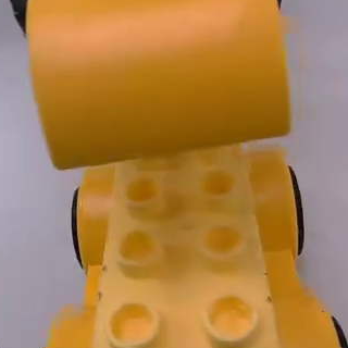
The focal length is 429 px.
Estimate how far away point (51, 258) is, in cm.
13.7
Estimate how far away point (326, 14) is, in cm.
25.0
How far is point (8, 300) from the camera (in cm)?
12.7
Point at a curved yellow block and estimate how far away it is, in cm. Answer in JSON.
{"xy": [157, 60], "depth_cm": 5.4}
